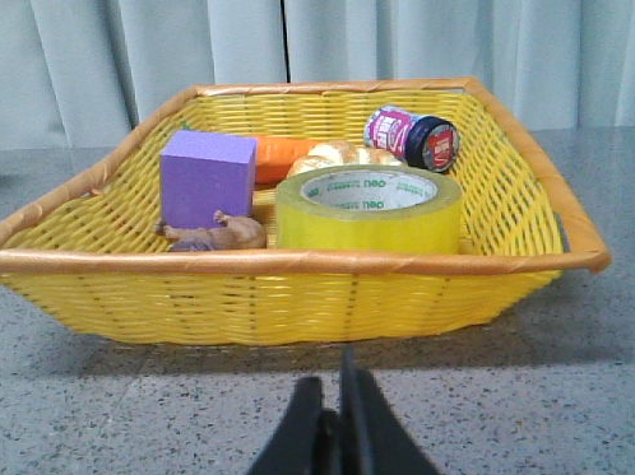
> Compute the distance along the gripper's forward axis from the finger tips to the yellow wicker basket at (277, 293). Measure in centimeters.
16.6 centimeters
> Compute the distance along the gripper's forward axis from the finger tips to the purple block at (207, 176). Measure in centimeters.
31.9 centimeters
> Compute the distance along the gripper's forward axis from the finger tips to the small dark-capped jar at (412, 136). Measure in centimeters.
42.7 centimeters
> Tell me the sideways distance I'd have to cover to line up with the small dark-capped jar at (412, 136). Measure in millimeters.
67 millimeters right
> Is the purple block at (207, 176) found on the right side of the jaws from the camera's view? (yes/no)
no
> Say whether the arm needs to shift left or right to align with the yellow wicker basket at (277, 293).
left
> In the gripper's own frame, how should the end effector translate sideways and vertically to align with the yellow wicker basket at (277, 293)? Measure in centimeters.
2.6 centimeters left, 4.9 centimeters down
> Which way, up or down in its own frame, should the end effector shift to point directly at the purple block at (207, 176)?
down
